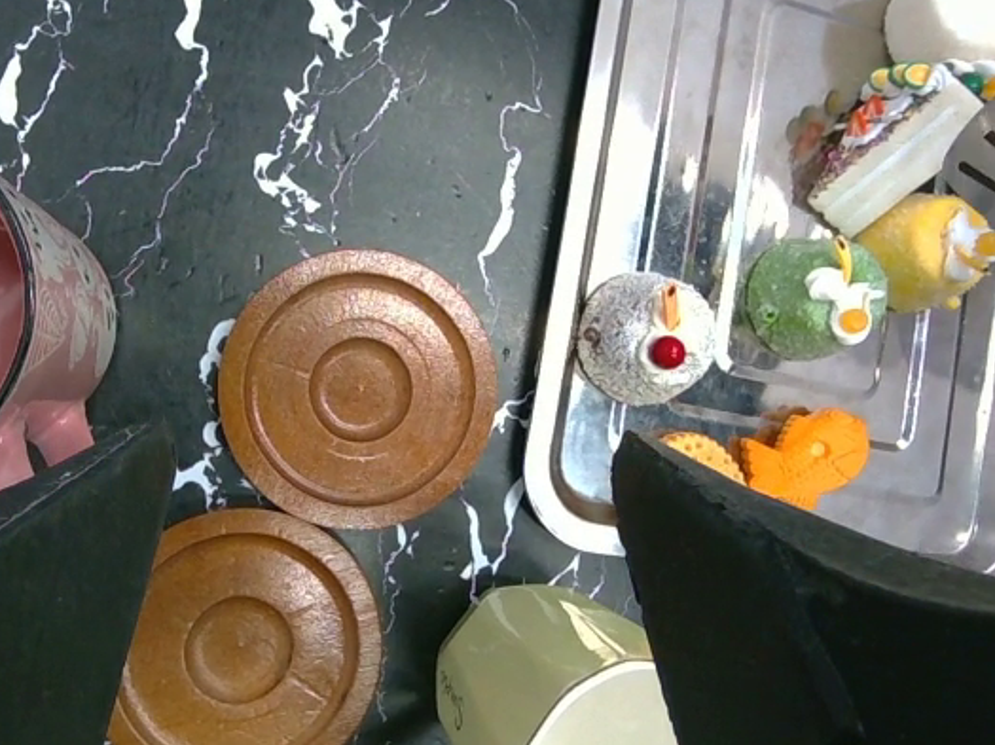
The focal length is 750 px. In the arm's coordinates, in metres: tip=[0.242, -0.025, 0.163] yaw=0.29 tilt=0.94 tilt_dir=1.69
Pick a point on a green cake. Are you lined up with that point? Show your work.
Green cake: pixel (817, 290)
Spot straight below the gripper: (314, 413)
Error right in the picture ≈ 0.203 m
Error up in the picture ≈ 0.050 m
Picture right, in the arm's axes = (cos(yaw), sin(yaw)) = (cos(0.29), sin(0.29)) = (0.958, 0.286)
Picture up, in the arm's axes = (-sin(yaw), cos(yaw)) = (-0.286, 0.958)
Move = error right × picture right + error up × picture up = 0.203 × (0.958, 0.286) + 0.050 × (-0.286, 0.958) = (0.180, 0.106) m
Target = tip + move = (0.242, -0.025) + (0.180, 0.106) = (0.422, 0.081) m
Distance to move = √(0.180² + 0.106²) = 0.209 m
Lined up (within 0.02 m)? 0.209 ≥ 0.02, so no
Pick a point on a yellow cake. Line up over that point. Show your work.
Yellow cake: pixel (935, 247)
Spot straight below the gripper: (314, 413)
Error right in the picture ≈ 0.268 m
Error up in the picture ≈ 0.071 m
Picture right, in the arm's axes = (cos(yaw), sin(yaw)) = (cos(0.29), sin(0.29)) = (0.958, 0.286)
Picture up, in the arm's axes = (-sin(yaw), cos(yaw)) = (-0.286, 0.958)
Move = error right × picture right + error up × picture up = 0.268 × (0.958, 0.286) + 0.071 × (-0.286, 0.958) = (0.236, 0.145) m
Target = tip + move = (0.242, -0.025) + (0.236, 0.145) = (0.478, 0.120) m
Distance to move = √(0.236² + 0.145²) = 0.277 m
Lined up before the move (within 0.02 m)? 0.277 ≥ 0.02, so no
